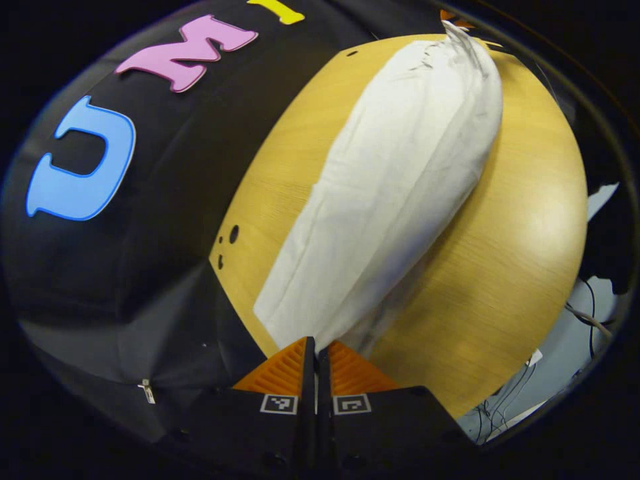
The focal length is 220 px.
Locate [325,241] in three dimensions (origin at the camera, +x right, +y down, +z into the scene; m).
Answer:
(0.007, 0.002, 0.286)

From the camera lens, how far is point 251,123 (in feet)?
1.75

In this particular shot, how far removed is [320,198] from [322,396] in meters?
0.29

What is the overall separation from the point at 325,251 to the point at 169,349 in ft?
1.79

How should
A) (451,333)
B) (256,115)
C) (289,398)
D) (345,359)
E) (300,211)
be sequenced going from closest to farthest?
(289,398) < (345,359) < (451,333) < (300,211) < (256,115)

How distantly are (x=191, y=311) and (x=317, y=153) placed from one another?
0.58 m

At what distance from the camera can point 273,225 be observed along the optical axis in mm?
410

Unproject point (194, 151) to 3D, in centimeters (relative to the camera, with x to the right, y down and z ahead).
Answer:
(-32.4, -26.2, 44.0)

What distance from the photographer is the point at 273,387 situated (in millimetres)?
75

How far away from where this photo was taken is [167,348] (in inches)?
15.75

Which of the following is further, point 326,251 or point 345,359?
point 326,251

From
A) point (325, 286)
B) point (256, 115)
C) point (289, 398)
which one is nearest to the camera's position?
point (289, 398)

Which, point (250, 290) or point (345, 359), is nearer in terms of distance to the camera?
point (345, 359)

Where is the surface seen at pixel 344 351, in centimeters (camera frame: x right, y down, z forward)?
(1.5, 7.8, 11.5)

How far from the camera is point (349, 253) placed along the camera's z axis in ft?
0.82

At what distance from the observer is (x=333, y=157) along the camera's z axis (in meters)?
0.33

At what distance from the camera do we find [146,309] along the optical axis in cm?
42.5

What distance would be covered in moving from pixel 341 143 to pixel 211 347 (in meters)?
0.65

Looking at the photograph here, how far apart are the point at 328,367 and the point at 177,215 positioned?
1.845ft

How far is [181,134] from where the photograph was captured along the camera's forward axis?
1.287 feet

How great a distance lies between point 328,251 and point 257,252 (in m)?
0.20

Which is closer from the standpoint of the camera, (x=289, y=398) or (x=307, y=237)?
(x=289, y=398)

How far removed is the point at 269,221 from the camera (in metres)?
0.42
